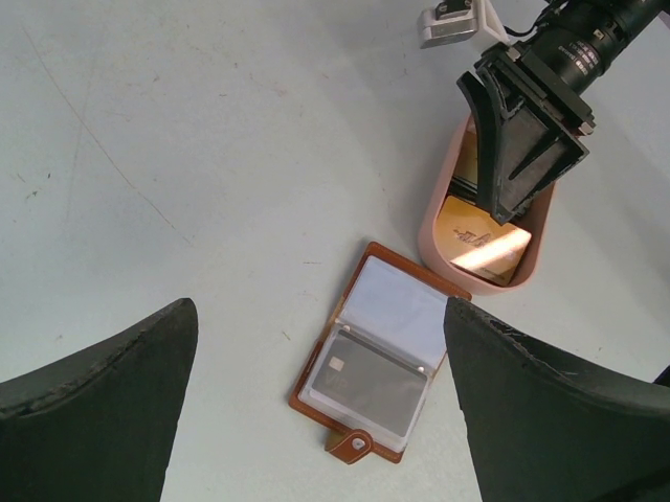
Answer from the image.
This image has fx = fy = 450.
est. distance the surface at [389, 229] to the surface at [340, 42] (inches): 8.3
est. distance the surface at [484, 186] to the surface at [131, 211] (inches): 11.9
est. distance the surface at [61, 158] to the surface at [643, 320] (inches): 22.4
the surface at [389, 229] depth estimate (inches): 16.7
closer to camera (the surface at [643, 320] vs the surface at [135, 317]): surface at [135, 317]
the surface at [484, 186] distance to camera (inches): 15.4
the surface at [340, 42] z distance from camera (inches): 18.6
